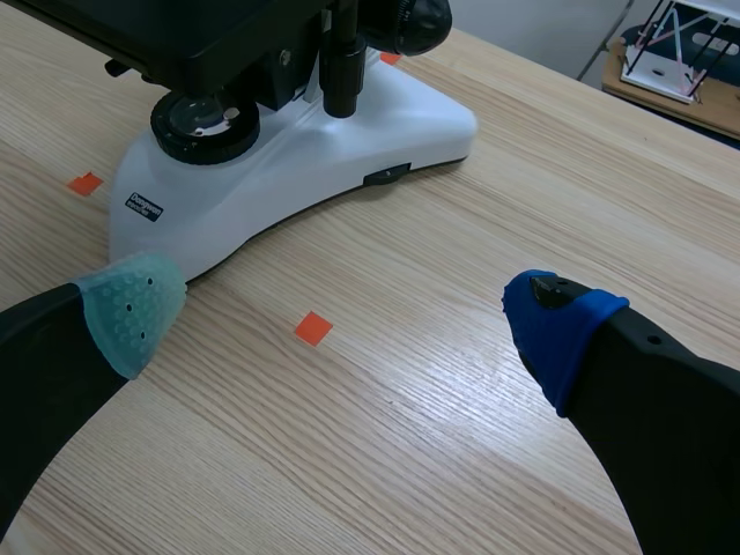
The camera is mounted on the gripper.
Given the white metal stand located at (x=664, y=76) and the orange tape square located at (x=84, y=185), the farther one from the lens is the white metal stand.
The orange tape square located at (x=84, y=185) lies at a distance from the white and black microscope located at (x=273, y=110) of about 176 mm.
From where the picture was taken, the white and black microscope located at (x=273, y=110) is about 280 mm away.
